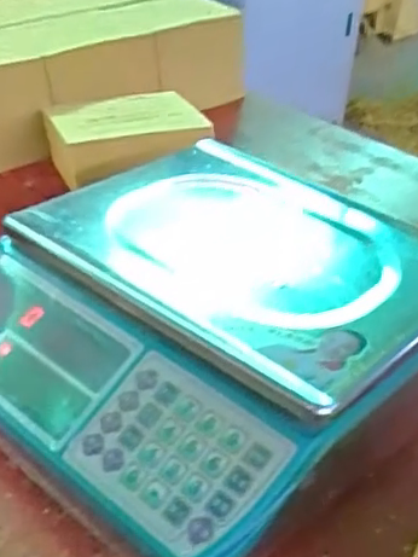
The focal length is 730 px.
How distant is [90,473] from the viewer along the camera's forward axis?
0.430 meters

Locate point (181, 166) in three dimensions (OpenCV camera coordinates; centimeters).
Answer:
(-2.3, -9.5, 62.9)

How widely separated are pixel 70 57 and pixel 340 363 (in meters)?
0.595

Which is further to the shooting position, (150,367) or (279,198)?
(279,198)

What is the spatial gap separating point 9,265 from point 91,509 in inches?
7.85

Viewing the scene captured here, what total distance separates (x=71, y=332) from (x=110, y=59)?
0.526 metres

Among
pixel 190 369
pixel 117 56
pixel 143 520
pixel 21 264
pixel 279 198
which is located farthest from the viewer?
pixel 117 56

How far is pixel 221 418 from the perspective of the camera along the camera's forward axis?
1.388 ft

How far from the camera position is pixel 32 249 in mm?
531

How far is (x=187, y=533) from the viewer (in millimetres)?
391

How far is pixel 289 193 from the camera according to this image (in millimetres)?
647

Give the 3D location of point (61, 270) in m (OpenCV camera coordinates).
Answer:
(-0.105, -0.006, 0.519)

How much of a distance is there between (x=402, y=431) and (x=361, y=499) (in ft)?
0.204

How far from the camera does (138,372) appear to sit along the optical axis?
457 millimetres

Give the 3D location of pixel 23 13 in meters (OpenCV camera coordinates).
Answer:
(-0.244, -0.346, 0.992)

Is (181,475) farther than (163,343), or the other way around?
(163,343)

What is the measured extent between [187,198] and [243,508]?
30.7 cm

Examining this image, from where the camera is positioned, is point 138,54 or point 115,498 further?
point 138,54

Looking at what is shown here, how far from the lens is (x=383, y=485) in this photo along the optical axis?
476 millimetres

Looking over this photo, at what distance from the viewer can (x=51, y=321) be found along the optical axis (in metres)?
0.507

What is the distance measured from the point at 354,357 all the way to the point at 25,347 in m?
0.223

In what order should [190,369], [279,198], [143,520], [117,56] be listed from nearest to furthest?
[143,520] < [190,369] < [279,198] < [117,56]

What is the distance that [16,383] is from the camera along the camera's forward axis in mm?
481
